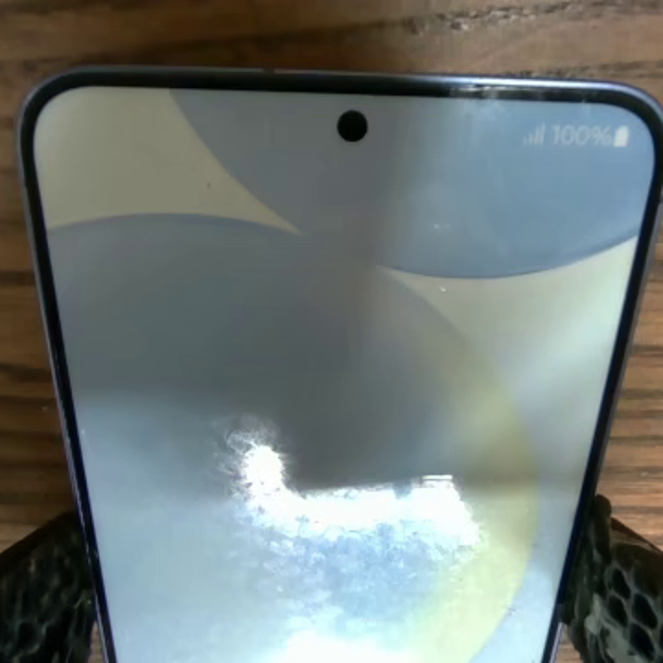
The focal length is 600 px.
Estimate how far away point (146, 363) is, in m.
0.08
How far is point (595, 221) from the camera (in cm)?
7.6
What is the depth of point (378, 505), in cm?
9.0
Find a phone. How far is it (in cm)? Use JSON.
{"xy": [343, 247], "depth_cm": 7.5}
